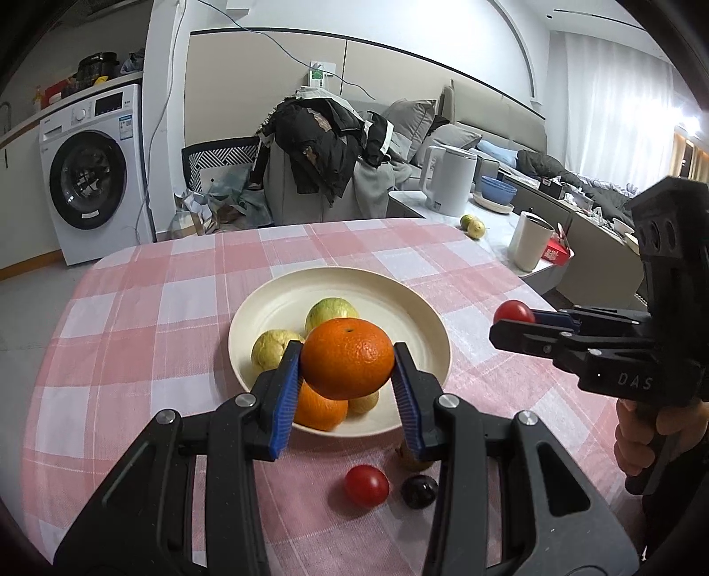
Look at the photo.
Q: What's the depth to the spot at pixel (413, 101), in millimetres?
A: Somewhere near 1489 millimetres.
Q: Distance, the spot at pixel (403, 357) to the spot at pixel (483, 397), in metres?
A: About 0.201 metres, straight-line.
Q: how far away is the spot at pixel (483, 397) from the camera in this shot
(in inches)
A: It's about 9.4 inches away.
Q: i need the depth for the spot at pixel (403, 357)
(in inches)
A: Depth: 4.2 inches.
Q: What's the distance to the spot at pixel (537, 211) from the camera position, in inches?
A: Looks like 46.2 inches.
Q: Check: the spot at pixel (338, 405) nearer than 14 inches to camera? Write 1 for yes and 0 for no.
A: 1
